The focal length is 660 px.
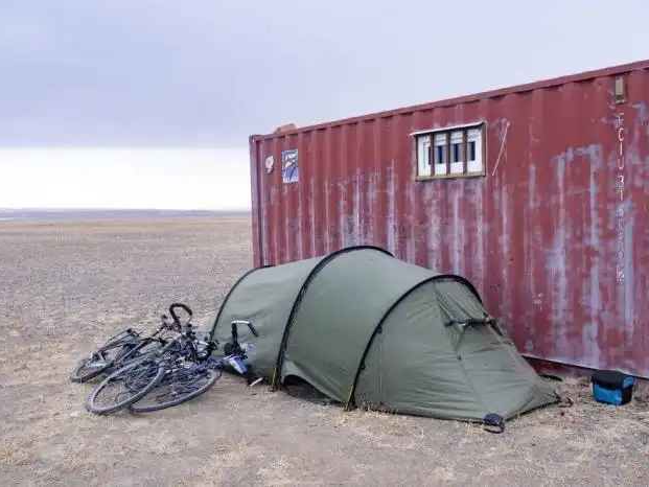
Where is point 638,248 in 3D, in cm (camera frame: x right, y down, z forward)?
(300, 4, 630)

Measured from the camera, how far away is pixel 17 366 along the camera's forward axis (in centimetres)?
819

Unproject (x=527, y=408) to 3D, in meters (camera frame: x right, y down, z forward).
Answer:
(1.82, 1.47, 5.91)

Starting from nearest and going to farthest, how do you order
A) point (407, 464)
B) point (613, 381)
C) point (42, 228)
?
point (407, 464)
point (613, 381)
point (42, 228)

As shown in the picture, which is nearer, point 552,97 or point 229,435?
point 229,435

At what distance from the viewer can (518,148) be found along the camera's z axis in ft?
23.6

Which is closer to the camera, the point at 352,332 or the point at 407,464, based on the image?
the point at 407,464

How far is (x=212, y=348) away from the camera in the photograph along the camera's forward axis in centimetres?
676

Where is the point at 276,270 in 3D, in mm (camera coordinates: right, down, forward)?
(-569, 315, 7825)

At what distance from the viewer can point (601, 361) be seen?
6.66 metres

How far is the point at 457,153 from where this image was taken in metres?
7.87

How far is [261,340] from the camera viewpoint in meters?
7.04

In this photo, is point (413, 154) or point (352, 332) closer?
point (352, 332)

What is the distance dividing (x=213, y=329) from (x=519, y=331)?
358cm

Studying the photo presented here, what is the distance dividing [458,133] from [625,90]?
1976 mm

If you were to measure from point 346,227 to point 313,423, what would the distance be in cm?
400

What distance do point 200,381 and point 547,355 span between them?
3.68 metres

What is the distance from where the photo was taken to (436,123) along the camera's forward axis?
796 cm

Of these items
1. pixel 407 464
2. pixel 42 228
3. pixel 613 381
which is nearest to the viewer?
pixel 407 464

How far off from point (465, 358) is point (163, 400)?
9.58 feet

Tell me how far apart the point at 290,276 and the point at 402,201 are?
6.77ft

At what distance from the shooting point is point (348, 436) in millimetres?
5507

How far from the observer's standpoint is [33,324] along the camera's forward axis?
10.9m
